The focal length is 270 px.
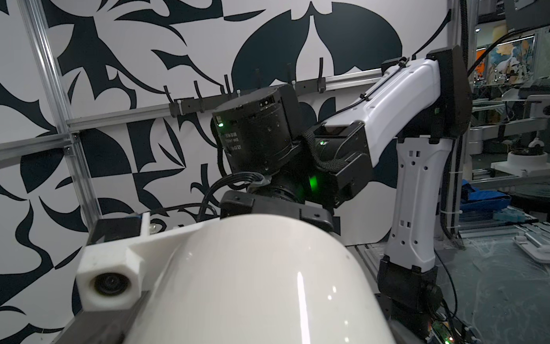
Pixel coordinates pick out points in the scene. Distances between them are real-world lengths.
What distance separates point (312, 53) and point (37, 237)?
829 mm

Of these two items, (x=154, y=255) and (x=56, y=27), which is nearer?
(x=154, y=255)

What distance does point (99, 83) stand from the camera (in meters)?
0.712

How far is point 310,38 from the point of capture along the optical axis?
2.378ft

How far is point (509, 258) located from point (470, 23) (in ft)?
1.786

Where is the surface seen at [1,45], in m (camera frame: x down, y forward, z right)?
(-0.275, 0.558, -0.633)

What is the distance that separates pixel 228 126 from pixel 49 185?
72.0cm

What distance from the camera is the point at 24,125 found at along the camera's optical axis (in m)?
0.588

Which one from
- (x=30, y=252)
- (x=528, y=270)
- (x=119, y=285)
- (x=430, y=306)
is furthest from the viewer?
(x=528, y=270)

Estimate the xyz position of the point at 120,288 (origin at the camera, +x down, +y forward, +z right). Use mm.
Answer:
(65, 144, -92)

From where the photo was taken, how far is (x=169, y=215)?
2.634 feet

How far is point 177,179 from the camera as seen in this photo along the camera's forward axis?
2.564 feet

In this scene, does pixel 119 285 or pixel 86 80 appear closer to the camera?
pixel 119 285

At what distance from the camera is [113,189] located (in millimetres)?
780

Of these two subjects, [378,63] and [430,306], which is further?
[378,63]

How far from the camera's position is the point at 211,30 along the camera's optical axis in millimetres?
705

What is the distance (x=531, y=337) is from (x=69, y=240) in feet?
3.435

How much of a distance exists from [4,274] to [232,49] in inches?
28.57

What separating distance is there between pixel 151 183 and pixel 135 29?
402 millimetres

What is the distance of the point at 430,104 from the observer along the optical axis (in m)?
0.395

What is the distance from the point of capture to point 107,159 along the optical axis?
29.96 inches

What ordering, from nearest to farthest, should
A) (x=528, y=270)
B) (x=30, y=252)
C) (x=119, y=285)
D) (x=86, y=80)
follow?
(x=119, y=285) < (x=30, y=252) < (x=528, y=270) < (x=86, y=80)

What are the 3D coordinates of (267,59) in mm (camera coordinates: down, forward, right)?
(-280, 728, -23)
